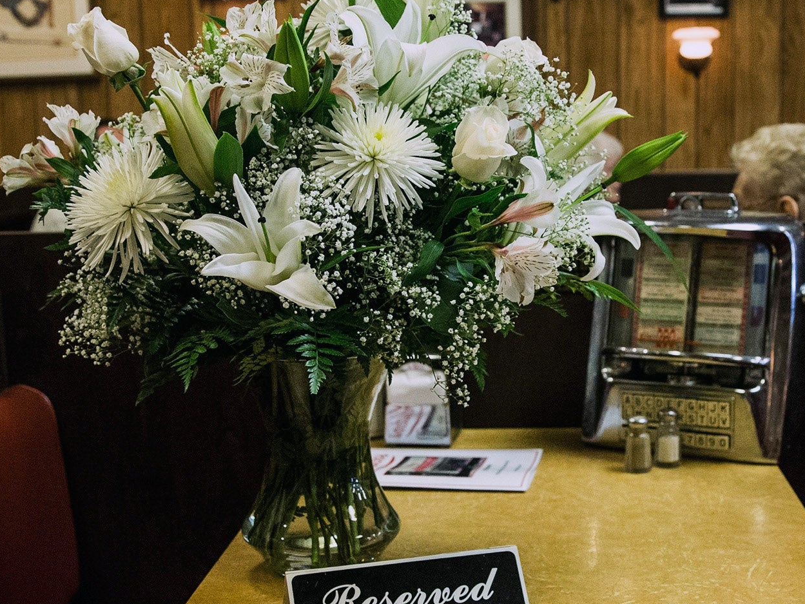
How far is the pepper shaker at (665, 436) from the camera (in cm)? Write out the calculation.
Edges: (668, 406), (667, 467)
Real span ≈ 8.4 cm
Span in pixels = √((668 - 667)² + (467 - 406)²) = 61 px
Focal length ≈ 1210 px
Distance from the camera = focal length × real span / span in pixels = 1210 × 8.4 / 61 = 166.6 cm
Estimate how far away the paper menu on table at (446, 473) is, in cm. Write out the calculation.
Edges: (374, 469), (536, 469)
Real span ≈ 21.7 cm
Span in pixels = 536 - 374 = 162 px
Distance from the camera = focal length × real span / span in pixels = 1210 × 21.7 / 162 = 162.1 cm
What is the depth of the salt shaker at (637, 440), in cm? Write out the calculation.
Edges: (639, 415), (639, 473)
Real span ≈ 7.8 cm
Span in pixels = 473 - 415 = 58 px
Distance from the camera = focal length × real span / span in pixels = 1210 × 7.8 / 58 = 162.7 cm
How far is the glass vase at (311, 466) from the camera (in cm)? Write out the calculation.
Edges: (299, 361), (299, 569)
Real span ≈ 21.3 cm
Span in pixels = 569 - 361 = 208 px
Distance from the camera = focal length × real span / span in pixels = 1210 × 21.3 / 208 = 123.9 cm
